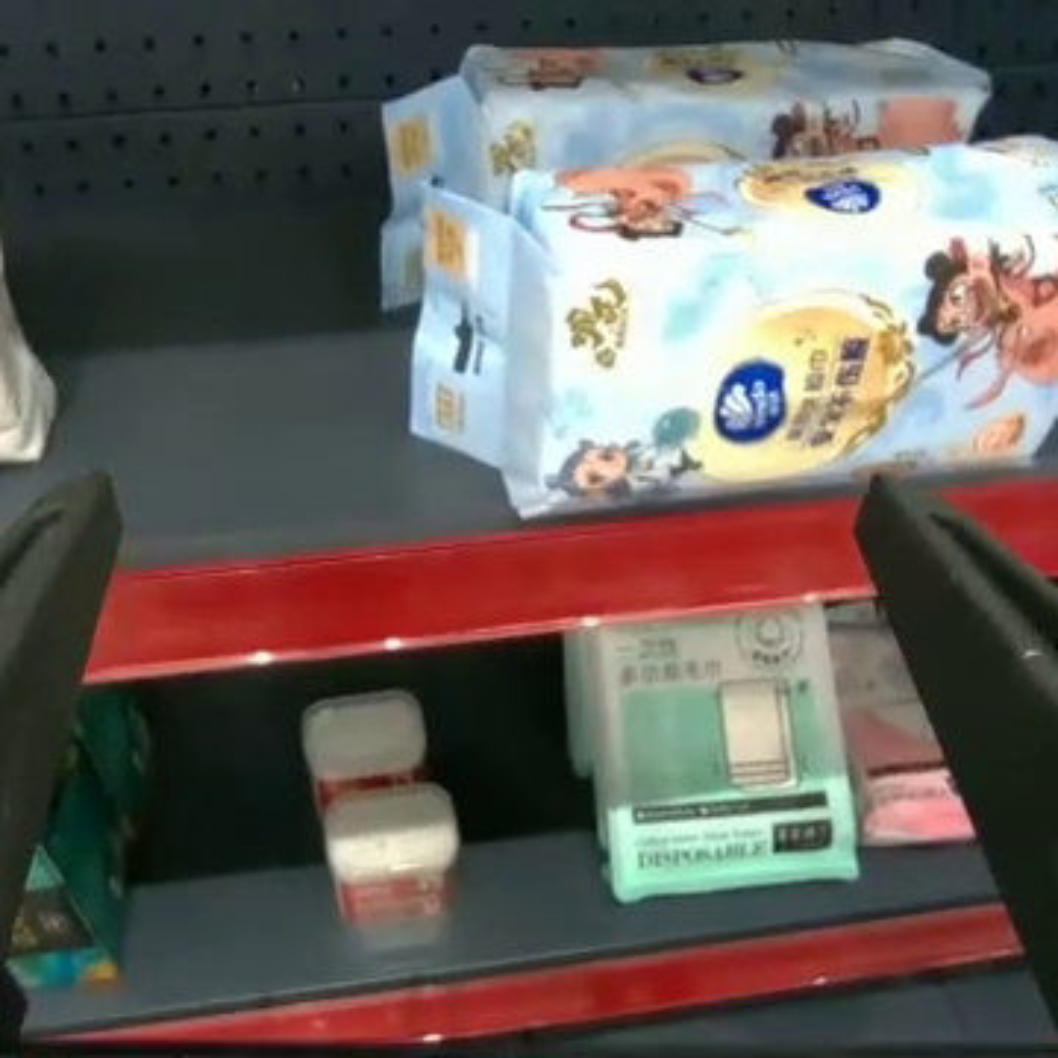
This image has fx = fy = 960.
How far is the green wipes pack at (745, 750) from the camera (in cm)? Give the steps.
Real size ≈ 17.9 cm
Opposite edges: (596, 768), (841, 740)
Apparent size = √((841 − 596)² + (768 − 740)²) = 247 px
Depth = focal length × real size / apparent size = 960 × 17.9 / 247 = 69.6 cm
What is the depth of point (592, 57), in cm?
40.5
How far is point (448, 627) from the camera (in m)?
0.353
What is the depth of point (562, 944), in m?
0.631
